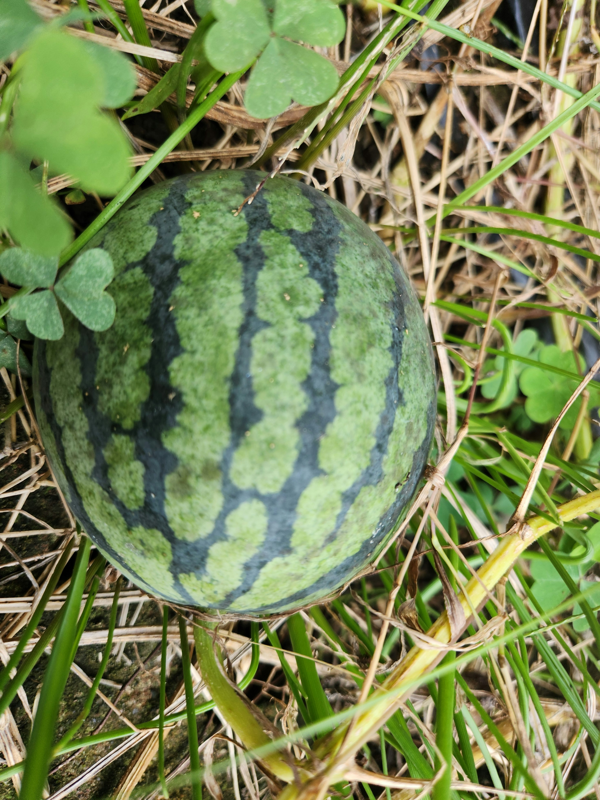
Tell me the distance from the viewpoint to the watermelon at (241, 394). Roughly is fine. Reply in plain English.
172 mm or so.
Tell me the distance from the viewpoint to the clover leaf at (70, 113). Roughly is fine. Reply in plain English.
143 mm or so.
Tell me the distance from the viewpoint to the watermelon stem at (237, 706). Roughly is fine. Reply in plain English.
212 mm or so.
